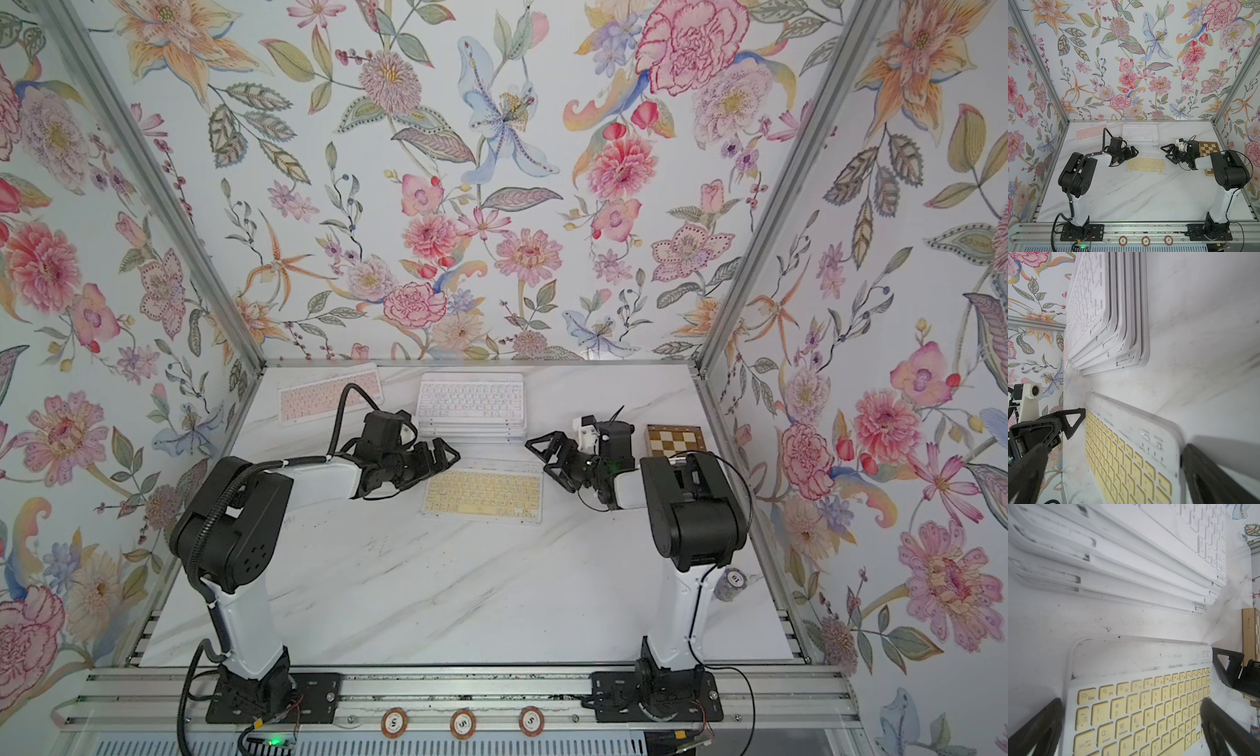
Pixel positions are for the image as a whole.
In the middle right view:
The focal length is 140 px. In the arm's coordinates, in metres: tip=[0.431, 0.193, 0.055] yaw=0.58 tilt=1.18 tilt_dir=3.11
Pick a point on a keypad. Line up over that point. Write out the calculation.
Keypad: at (1126, 456)
Going straight down, the gripper lands at: (1157, 443)
Offset right in the image ≈ -0.046 m
Offset up in the image ≈ -0.027 m
Image right, in the arm's axes = (cos(yaw), sin(yaw)) = (cos(0.58), sin(0.58)) = (0.836, 0.548)
Image up, in the arm's axes = (-sin(yaw), cos(yaw)) = (-0.548, 0.836)
Move = offset right × image right + offset up × image up = -0.046 × (0.836, 0.548) + (-0.027) × (-0.548, 0.836) = (-0.024, -0.048) m
New position = tip + move = (0.431, 0.193) + (-0.024, -0.048) = (0.407, 0.145) m
Distance to move = √((-0.024)² + (-0.048)²) = 0.054 m
Lined up before moving (within 0.02 m)? 0.054 ≥ 0.02, so no
